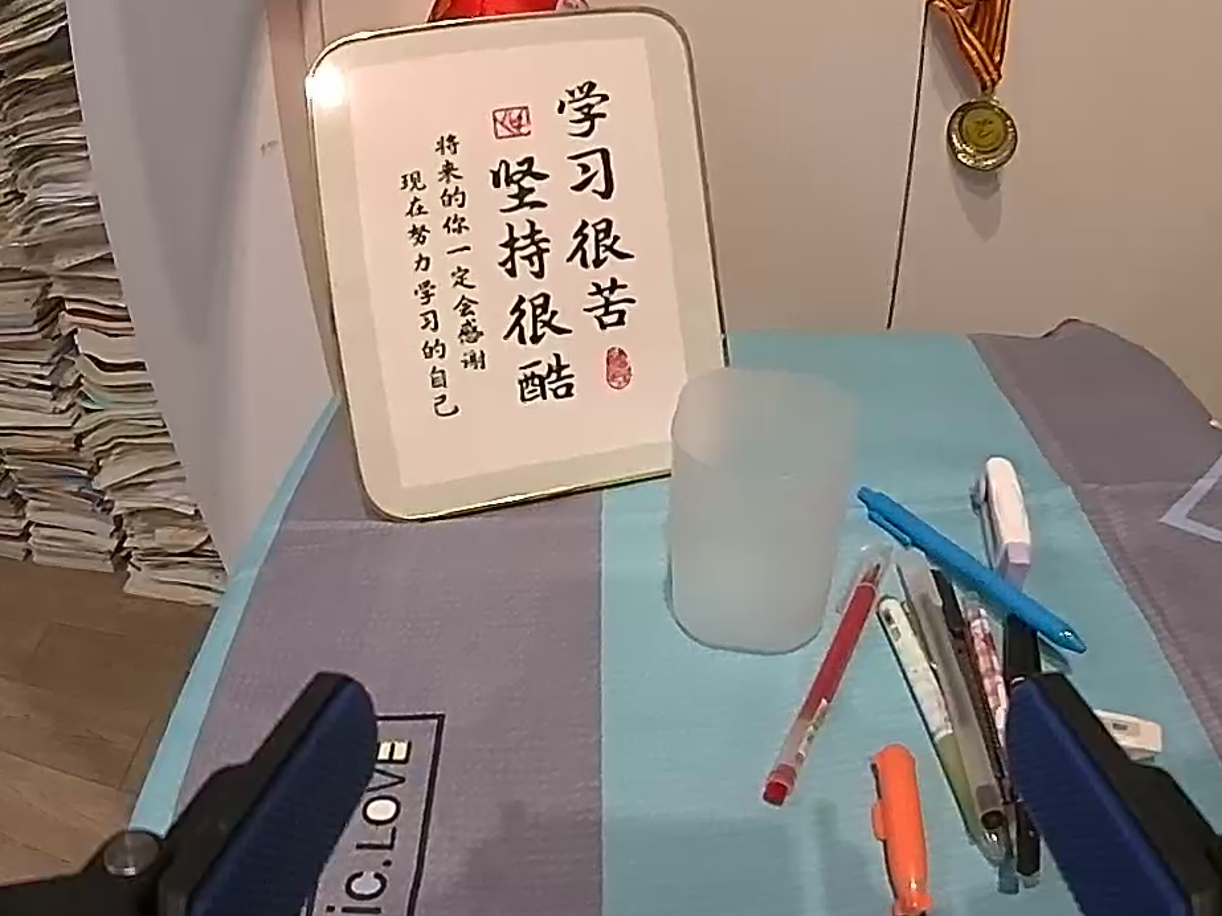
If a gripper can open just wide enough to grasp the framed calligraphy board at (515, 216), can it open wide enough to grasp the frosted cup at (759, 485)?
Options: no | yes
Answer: yes
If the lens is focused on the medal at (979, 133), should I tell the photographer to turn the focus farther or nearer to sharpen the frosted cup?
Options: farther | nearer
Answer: nearer
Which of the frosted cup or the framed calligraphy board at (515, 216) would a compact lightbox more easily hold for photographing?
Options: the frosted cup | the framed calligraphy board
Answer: the frosted cup
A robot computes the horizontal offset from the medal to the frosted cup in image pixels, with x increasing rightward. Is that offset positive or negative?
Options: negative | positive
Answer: negative
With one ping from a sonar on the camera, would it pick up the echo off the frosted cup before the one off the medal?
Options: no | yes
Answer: yes
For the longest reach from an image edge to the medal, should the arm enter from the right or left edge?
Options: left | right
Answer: left
